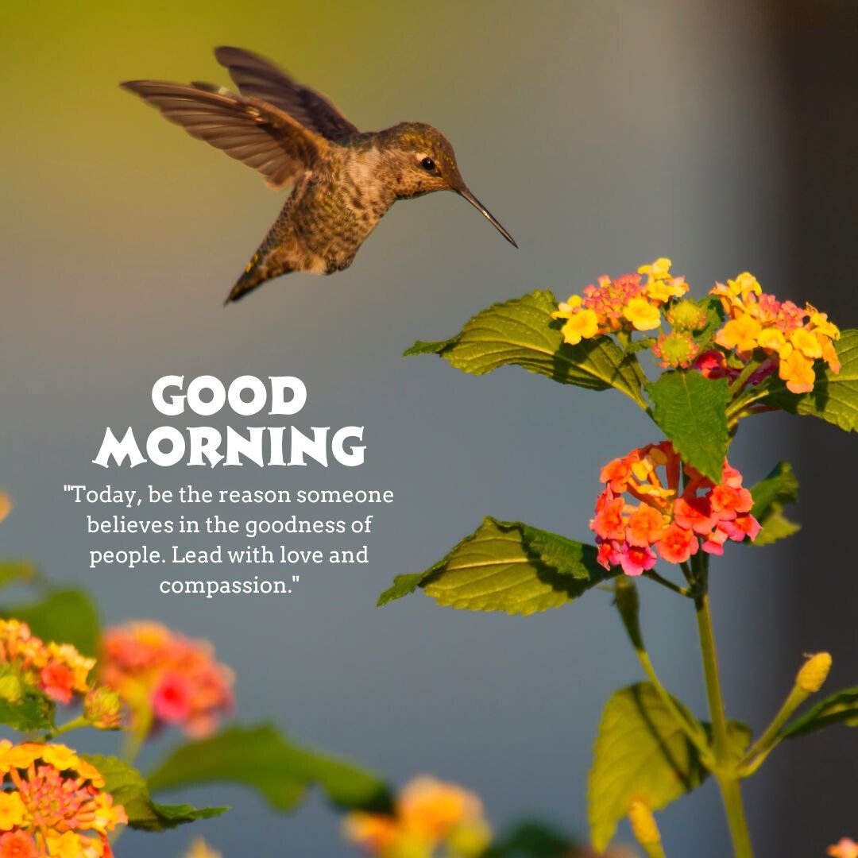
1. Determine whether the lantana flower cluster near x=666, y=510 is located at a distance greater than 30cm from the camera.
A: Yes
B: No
A: Yes
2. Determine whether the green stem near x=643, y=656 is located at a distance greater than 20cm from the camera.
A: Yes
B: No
A: Yes
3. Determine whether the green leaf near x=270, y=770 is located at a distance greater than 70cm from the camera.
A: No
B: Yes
A: No
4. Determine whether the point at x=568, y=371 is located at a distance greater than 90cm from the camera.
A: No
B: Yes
A: No
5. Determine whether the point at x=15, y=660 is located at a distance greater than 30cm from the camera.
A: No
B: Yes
B: Yes
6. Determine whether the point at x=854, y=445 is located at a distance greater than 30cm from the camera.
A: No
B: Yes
B: Yes
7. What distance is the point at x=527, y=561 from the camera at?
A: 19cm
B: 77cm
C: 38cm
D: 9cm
C: 38cm
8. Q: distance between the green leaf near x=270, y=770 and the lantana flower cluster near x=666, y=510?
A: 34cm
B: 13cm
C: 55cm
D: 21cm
B: 13cm
